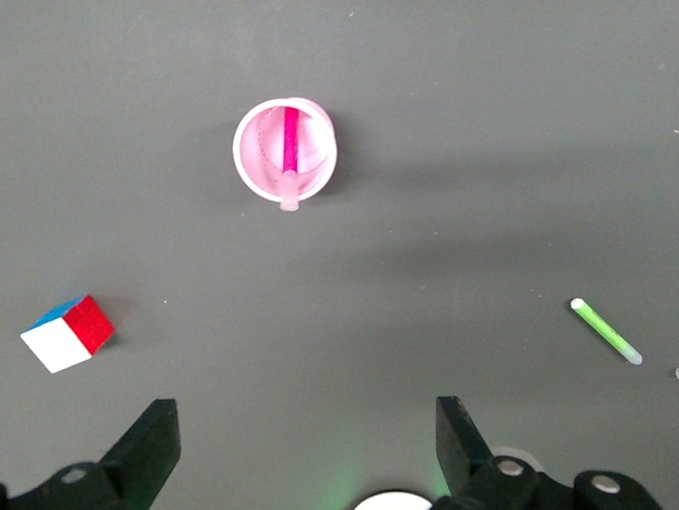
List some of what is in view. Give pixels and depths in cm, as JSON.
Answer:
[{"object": "coloured cube", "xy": [67, 334], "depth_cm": 50.4}]

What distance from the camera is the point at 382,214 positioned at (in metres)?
0.509

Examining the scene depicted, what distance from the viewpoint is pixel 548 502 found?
9.9cm

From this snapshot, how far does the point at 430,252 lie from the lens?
0.526m

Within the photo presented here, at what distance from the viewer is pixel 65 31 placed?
17.33 inches

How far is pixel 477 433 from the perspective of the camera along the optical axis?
12.2 centimetres

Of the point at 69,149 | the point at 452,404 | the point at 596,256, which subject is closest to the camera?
the point at 452,404

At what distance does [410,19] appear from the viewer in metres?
0.433

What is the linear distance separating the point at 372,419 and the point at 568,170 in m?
0.410

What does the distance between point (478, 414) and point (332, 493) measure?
10.31 inches

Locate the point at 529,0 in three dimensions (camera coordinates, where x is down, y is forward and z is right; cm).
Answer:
(-24.6, 42.6, 18.3)

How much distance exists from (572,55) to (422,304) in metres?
0.313

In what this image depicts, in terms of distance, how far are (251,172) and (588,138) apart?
358mm

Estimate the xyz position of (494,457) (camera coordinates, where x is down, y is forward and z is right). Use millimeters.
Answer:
(52, 113, 40)

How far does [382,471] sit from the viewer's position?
663 millimetres

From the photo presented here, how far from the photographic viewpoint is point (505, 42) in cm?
44.0

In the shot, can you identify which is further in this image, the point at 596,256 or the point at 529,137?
the point at 596,256

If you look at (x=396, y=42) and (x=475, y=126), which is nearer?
(x=396, y=42)
